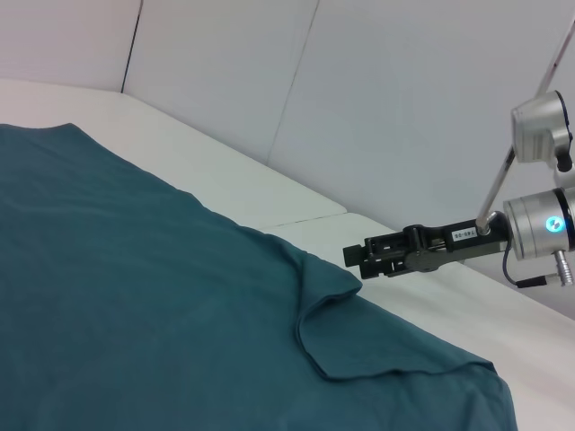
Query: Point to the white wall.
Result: 422,99
